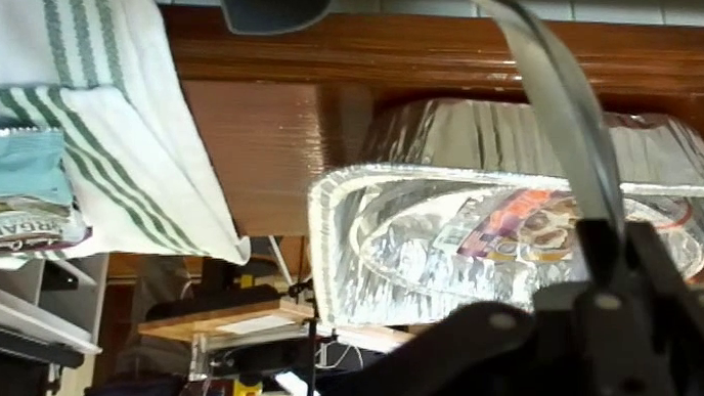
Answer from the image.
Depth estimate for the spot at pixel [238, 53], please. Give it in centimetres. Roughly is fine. 40
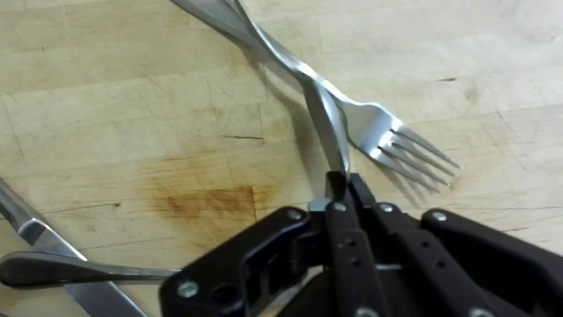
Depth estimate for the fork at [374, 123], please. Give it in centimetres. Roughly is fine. 18
